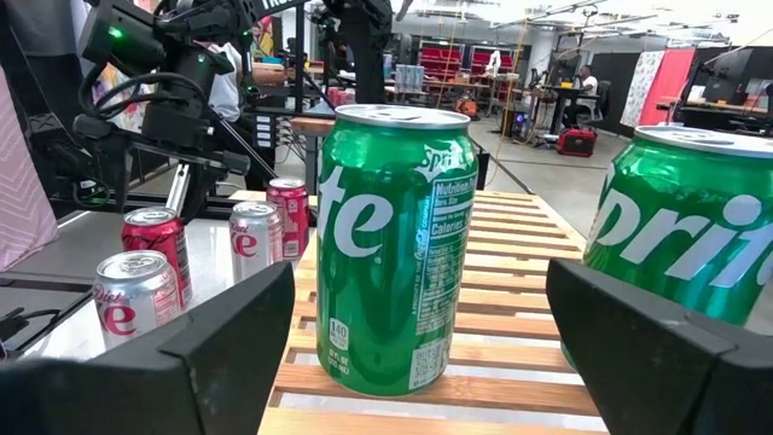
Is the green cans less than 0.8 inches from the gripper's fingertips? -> No.
